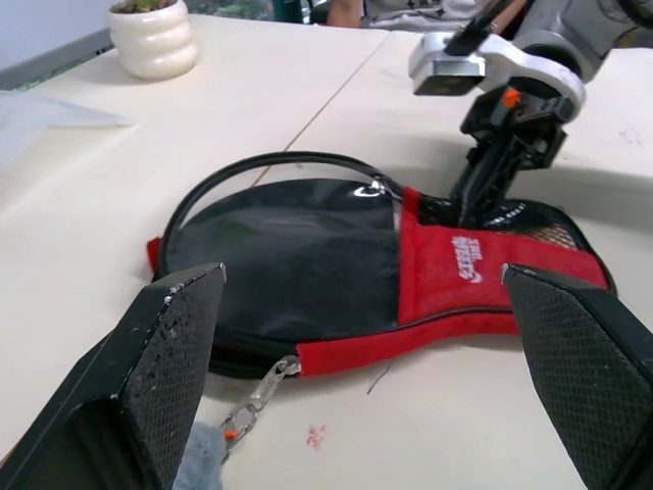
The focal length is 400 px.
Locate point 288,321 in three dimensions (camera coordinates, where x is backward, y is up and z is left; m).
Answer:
(-0.213, -0.039, 0.020)

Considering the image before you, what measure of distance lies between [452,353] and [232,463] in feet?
0.41

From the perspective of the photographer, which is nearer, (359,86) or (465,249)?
(465,249)

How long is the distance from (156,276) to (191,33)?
1.388ft

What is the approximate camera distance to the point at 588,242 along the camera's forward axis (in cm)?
25.3

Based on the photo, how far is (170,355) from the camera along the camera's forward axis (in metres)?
0.07

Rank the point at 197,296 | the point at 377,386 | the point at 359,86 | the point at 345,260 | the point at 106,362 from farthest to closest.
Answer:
the point at 359,86
the point at 345,260
the point at 377,386
the point at 197,296
the point at 106,362

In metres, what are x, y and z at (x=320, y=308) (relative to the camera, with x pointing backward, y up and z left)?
(-0.219, -0.034, 0.003)

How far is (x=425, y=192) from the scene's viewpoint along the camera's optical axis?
0.32 metres

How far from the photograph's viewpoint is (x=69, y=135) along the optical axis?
0.42m

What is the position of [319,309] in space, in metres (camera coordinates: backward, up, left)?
(-0.219, -0.034, 0.004)

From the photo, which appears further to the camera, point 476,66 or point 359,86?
point 359,86

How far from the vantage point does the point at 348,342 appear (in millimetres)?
200

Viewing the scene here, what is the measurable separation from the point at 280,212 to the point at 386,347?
0.417 ft

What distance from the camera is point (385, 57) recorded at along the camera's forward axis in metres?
0.54

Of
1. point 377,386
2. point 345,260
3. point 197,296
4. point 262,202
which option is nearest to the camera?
point 197,296

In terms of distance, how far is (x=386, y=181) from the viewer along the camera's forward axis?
29.9 cm

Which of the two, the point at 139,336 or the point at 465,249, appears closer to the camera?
the point at 139,336

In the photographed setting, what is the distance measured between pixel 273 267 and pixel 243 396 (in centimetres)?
7.4

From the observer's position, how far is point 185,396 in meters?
0.07

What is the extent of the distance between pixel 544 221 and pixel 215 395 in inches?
8.94

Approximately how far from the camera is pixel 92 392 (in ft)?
0.18

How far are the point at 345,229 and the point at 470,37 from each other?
0.455ft
